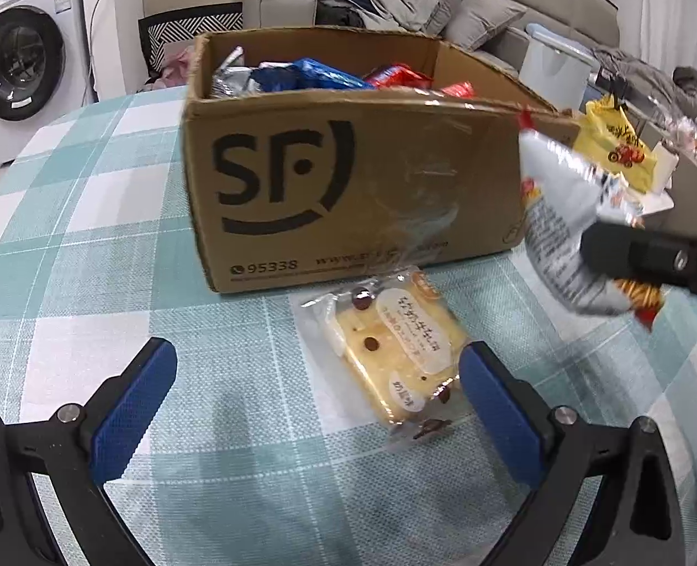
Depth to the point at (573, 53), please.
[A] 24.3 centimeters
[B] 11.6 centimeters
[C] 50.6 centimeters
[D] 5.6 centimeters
[C] 50.6 centimeters
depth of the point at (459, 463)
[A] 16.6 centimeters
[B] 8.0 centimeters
[A] 16.6 centimeters
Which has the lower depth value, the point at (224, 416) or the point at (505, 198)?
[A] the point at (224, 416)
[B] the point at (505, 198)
[A] the point at (224, 416)
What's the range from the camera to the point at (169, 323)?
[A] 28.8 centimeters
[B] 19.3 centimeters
[B] 19.3 centimeters
